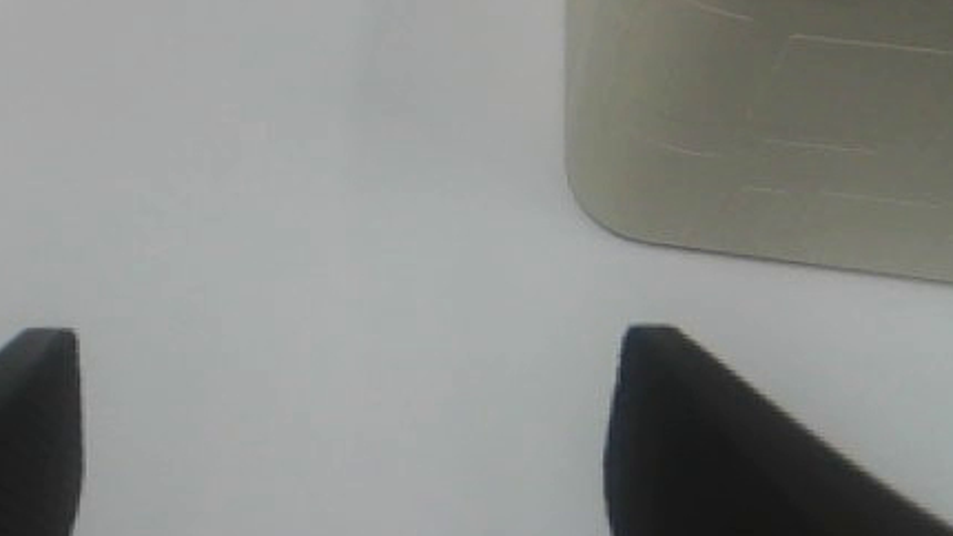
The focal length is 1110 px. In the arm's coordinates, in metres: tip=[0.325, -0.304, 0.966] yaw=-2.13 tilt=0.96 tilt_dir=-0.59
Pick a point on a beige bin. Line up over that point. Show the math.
Beige bin: at (790, 69)
Going straight down, the gripper lands: below the image
Offset right in the image ≈ 0.146 m
Offset up in the image ≈ 0.159 m
Image right, in the arm's axes = (cos(yaw), sin(yaw)) = (cos(-2.13), sin(-2.13)) = (-0.531, -0.848)
Image up, in the arm's axes = (-sin(yaw), cos(yaw)) = (0.848, -0.531)
Move = offset right × image right + offset up × image up = 0.146 × (-0.531, -0.848) + 0.159 × (0.848, -0.531) = (0.057, -0.208) m
New position = tip + move = (0.325, -0.304) + (0.057, -0.208) = (0.382, -0.512) m
Distance to move = √(0.057² + (-0.208)²) = 0.216 m
Lined up before moving (within 0.02 m)? 0.216 ≥ 0.02, so no
